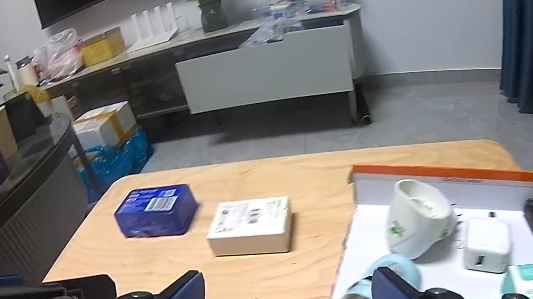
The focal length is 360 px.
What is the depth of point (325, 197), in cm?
39.3
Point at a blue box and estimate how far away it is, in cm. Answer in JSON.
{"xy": [155, 210], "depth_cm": 37.9}
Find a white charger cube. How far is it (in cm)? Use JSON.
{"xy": [487, 244], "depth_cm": 25.4}
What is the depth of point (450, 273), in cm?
27.3
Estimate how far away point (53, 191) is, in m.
0.627
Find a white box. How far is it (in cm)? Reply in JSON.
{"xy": [250, 225], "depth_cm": 33.8}
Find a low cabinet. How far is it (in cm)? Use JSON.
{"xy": [271, 76], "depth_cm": 116.5}
